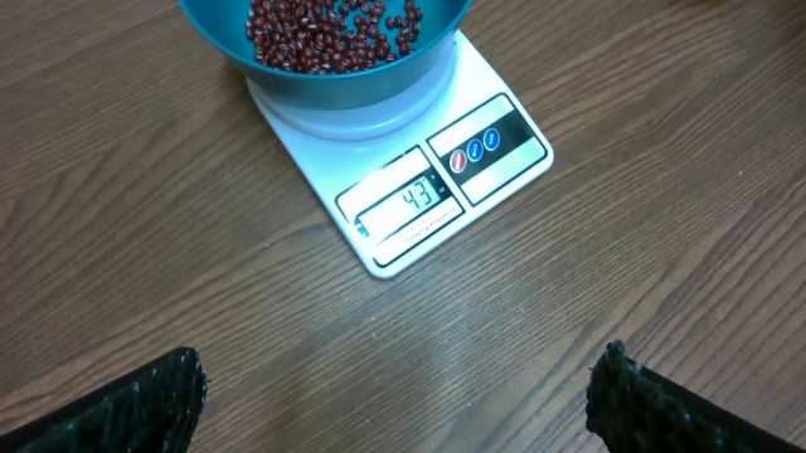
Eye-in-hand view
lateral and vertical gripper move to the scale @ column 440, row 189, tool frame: right by 2.3 cm, then down by 2.4 cm
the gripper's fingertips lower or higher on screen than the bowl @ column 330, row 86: lower
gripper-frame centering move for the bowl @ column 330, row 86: left by 3.6 cm, then up by 4.6 cm
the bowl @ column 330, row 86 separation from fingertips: 15.3 cm
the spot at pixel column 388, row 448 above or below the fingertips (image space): below
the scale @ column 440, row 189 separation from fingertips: 18.5 cm
